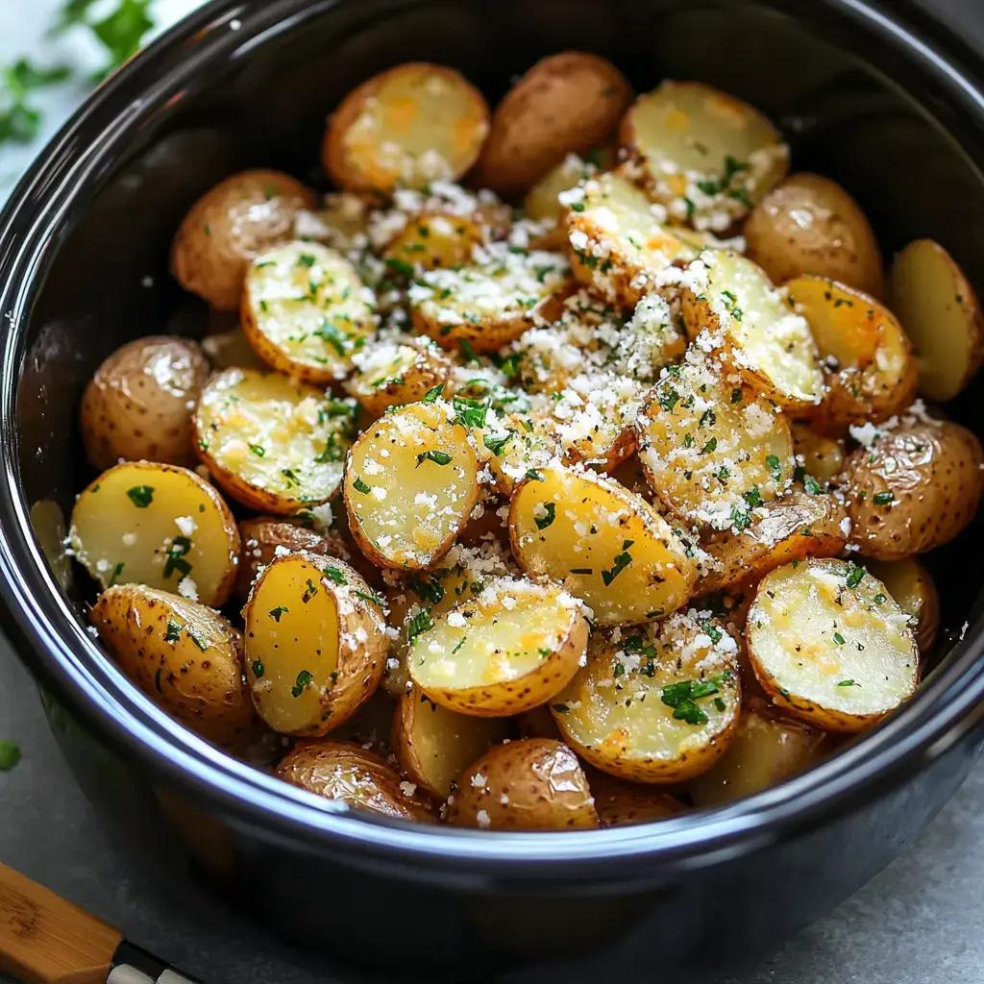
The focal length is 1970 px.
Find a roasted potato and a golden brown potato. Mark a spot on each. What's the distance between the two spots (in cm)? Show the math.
Roasted potato: at (653, 700), depth ≈ 46.6 cm
Golden brown potato: at (312, 644), depth ≈ 46.8 cm
Offset across the image ≈ 8.2 cm
Depth offset = 46.8 − 46.6 = 0.2 cm
Total distance = √(offset across the image² + depth offset²) = √(8.2² + 0.2²) = 8.2 cm
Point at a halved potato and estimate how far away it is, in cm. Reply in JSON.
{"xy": [600, 545], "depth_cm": 47.0}
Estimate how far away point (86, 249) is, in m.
0.523
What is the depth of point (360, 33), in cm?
55.8
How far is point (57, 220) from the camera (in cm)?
50.6
